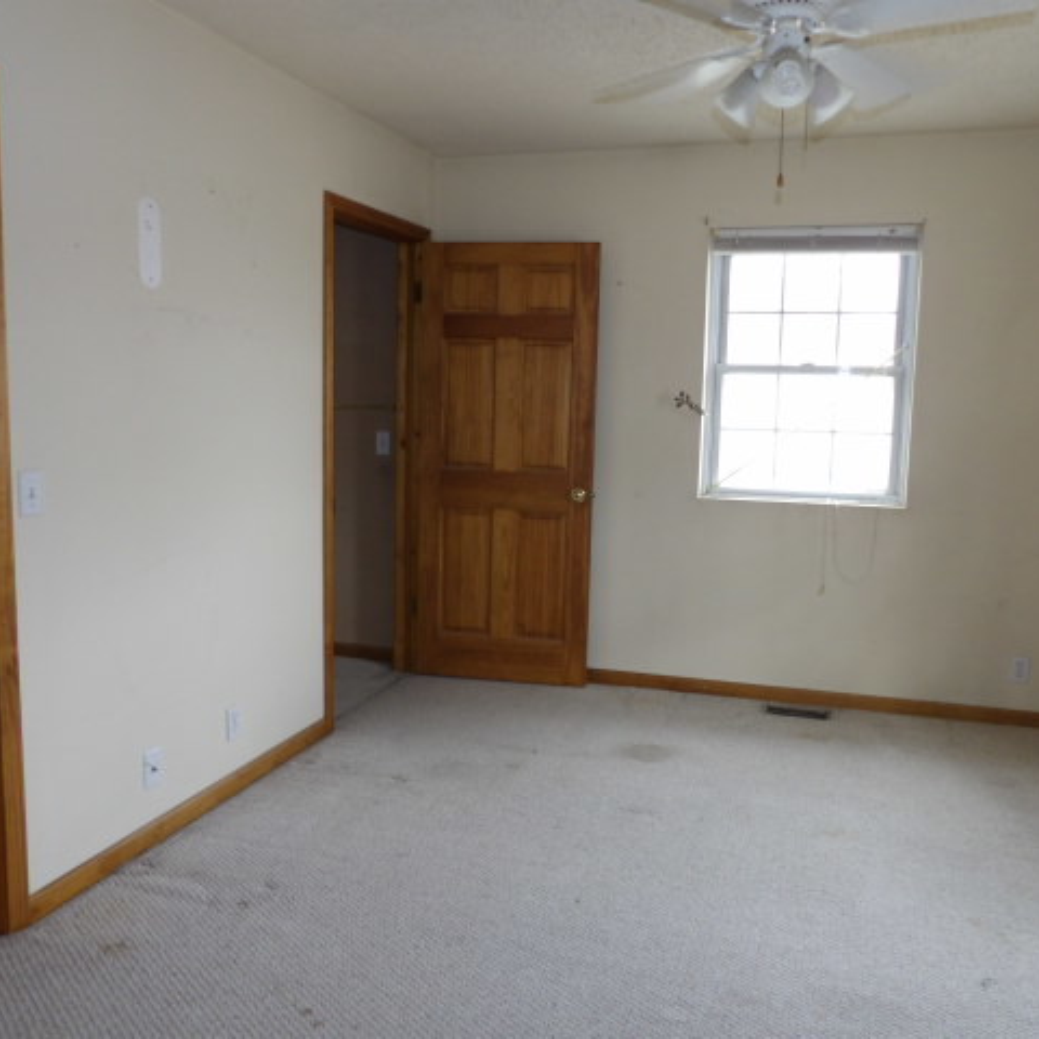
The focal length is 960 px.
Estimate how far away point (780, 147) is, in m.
2.261
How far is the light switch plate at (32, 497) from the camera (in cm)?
238.6
